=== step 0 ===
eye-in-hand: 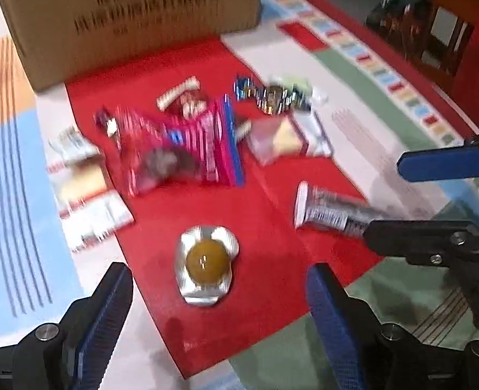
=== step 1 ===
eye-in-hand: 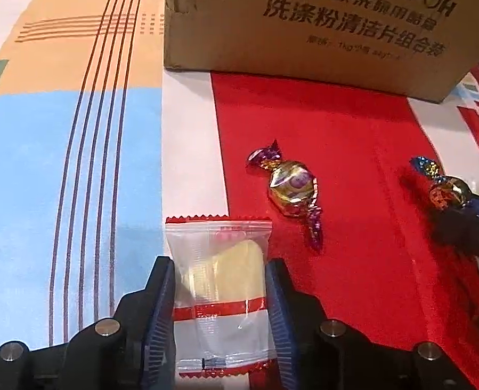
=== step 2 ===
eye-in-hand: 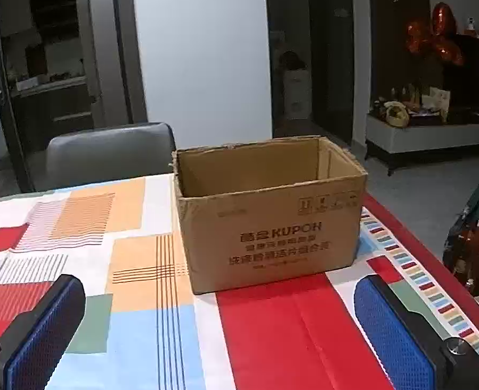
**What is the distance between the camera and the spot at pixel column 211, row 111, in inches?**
59.4in

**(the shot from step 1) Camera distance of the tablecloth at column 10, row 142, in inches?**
5.7in

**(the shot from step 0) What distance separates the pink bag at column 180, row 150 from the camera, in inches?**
7.4in

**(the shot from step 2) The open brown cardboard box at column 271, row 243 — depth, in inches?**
15.8in

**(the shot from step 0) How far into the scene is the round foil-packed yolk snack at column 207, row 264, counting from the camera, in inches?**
6.7in

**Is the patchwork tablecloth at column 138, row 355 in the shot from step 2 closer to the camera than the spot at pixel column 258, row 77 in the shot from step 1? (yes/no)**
no

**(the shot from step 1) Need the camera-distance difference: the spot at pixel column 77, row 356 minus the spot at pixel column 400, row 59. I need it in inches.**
-5.2in

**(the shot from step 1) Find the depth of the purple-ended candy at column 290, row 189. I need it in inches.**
5.8in

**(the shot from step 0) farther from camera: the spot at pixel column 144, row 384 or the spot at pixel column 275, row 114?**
the spot at pixel column 275, row 114

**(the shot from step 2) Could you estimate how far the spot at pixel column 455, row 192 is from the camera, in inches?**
82.1in

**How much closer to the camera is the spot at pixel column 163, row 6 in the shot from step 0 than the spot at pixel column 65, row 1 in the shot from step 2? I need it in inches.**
98.7in

